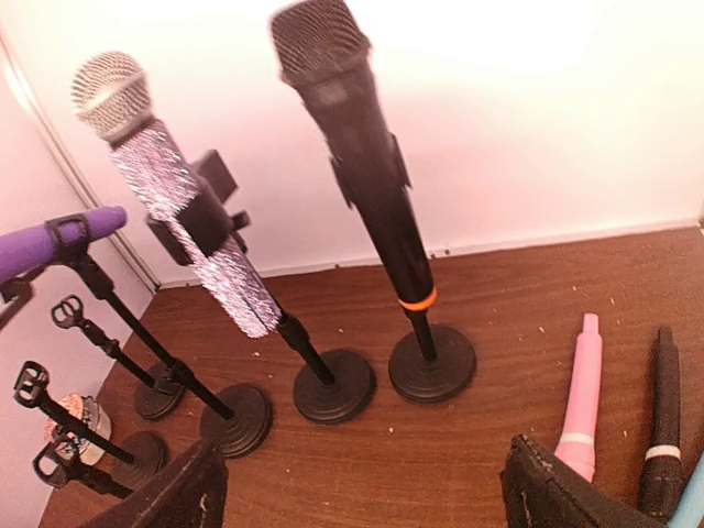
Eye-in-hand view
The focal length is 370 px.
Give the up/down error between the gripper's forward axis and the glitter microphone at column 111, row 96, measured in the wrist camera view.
up: 0.11 m

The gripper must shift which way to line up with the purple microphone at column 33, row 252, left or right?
left

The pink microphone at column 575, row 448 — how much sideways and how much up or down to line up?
right: 0.20 m, down: 0.19 m

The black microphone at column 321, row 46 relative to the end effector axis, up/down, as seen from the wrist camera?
up: 0.12 m

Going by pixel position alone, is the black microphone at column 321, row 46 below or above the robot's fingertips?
above

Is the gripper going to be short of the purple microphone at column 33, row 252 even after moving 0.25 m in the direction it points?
no

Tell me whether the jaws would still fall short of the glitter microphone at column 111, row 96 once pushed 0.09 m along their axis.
yes

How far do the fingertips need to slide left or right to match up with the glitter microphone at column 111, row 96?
left: 0.14 m

